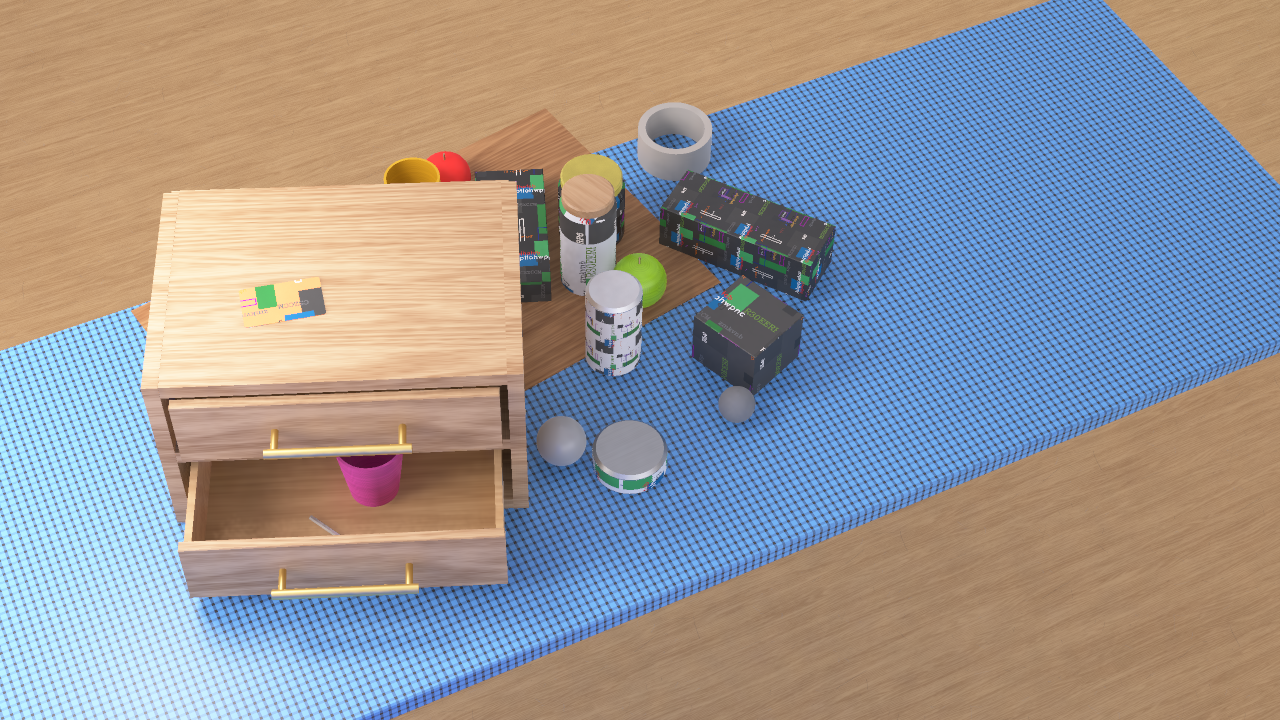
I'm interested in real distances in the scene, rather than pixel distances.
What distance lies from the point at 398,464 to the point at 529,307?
338mm

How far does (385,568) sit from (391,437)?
0.458 feet

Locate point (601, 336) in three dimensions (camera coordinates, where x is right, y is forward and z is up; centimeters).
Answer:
(-4.4, 231.7, 2.7)

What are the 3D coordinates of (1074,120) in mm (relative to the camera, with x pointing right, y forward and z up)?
(577, 2668, 318)

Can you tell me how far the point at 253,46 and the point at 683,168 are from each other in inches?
69.65

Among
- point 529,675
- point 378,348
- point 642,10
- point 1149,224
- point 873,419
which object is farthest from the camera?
point 642,10

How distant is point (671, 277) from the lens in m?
2.475

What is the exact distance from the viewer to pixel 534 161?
259.8 centimetres

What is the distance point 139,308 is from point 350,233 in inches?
15.06

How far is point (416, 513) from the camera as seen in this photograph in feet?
7.284

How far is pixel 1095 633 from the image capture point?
3233 mm

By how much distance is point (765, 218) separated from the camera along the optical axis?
2451 mm

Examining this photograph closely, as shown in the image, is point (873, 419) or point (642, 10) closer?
point (873, 419)

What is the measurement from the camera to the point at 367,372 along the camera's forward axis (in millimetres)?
2066

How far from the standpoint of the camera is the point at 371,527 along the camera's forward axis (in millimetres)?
2207

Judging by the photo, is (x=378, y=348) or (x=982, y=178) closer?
(x=378, y=348)

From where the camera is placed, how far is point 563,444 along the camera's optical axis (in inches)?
88.62
